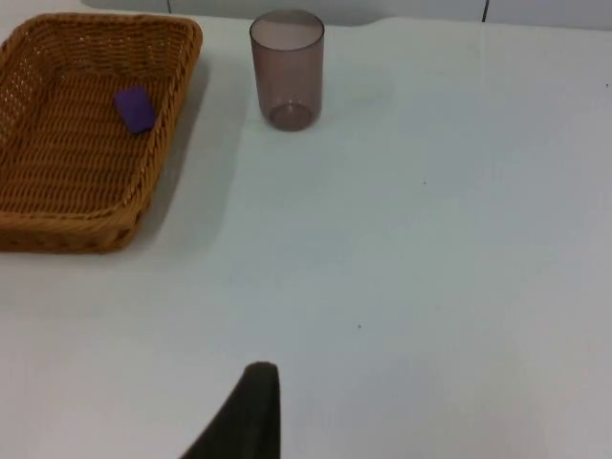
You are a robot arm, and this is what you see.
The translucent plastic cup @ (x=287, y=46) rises 0.10 m from the table.
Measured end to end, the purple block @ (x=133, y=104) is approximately 0.04 m.
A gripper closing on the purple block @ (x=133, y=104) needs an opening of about 0.03 m.
